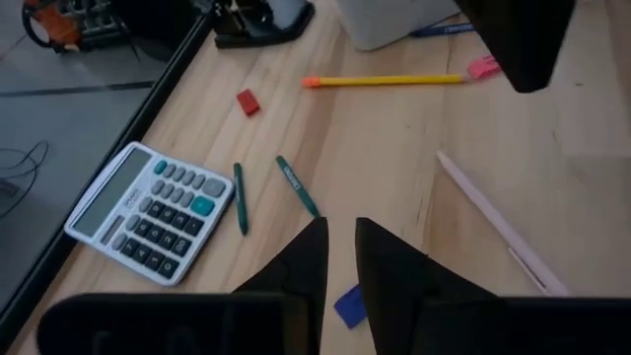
Q1. Suppose a leash fixed at the camera lets a toy go as far as the blue eraser at pixel (349, 305) at most. Could the toy get to the red eraser at pixel (246, 98)?
A1. no

Q2. When the blue eraser at pixel (349, 305) is spotted after the red eraser at pixel (246, 98) during a straight side-to-side glance across the photo, toward which side, right or left, is the glance moving?
A2. right

Q3. Knock the red eraser at pixel (246, 98) into the blue eraser at pixel (349, 305): which way does the blue eraser at pixel (349, 305) go on camera, right or left?
A3. right

Q4. For a time-of-flight sensor at the lens, would the blue eraser at pixel (349, 305) or the red eraser at pixel (246, 98) return its echo earlier? Answer the blue eraser at pixel (349, 305) or the red eraser at pixel (246, 98).
A4. the blue eraser

Q5. If rows were numbered upward starting from the bottom edge, which of the red eraser at pixel (246, 98) or the blue eraser at pixel (349, 305) would be in a higher-numbered row?
A5. the red eraser

